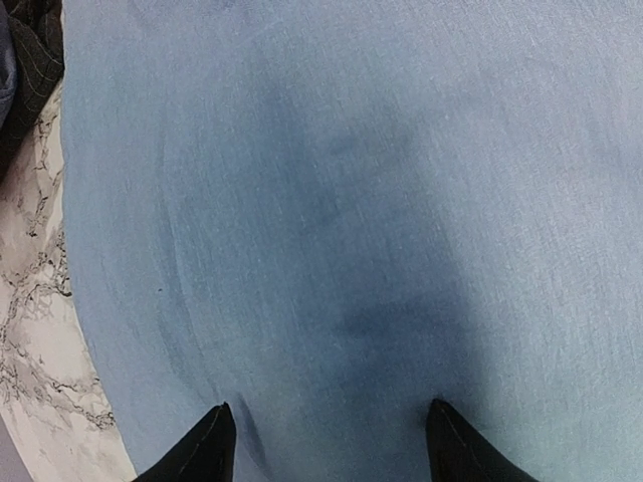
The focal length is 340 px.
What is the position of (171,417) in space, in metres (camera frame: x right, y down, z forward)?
(-0.068, 0.074, 0.124)

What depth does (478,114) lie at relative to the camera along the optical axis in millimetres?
90

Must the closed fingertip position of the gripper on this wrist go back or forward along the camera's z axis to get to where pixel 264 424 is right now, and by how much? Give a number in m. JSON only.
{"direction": "forward", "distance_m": 0.020}

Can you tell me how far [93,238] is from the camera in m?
0.133

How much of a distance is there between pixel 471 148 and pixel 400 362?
6.8 centimetres

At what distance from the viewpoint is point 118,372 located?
0.441 ft

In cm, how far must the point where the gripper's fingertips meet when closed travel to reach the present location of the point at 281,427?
2.8

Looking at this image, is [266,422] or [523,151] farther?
[266,422]

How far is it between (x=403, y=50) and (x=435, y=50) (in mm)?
10

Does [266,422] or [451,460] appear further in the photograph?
[266,422]

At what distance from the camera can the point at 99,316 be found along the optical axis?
0.135 meters

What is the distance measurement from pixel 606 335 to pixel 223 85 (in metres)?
0.159

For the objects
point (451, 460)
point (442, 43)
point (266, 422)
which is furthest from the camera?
point (266, 422)

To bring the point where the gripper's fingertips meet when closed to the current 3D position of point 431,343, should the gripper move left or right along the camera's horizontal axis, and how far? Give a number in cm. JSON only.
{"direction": "right", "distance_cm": 3.0}

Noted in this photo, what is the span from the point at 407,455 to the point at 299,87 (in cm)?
12.9

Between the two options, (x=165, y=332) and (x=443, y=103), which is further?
(x=165, y=332)

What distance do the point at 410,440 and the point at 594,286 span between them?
0.253 feet

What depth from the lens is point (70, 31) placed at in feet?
0.456

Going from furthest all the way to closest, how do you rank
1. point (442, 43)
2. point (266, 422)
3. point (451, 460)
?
point (266, 422)
point (442, 43)
point (451, 460)

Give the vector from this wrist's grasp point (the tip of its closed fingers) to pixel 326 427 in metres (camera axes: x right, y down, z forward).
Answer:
(-0.002, 0.009, 0.014)

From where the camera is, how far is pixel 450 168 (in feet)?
0.308

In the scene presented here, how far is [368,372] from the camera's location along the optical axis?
10.2 centimetres

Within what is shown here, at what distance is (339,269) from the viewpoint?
0.104 meters

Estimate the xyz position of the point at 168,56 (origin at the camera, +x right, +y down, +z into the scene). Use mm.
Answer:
(-69, -82, 119)

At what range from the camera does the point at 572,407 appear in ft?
0.274

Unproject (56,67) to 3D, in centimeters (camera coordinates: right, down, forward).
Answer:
(-15.4, -10.2, 13.1)

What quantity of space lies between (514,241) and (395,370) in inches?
2.10
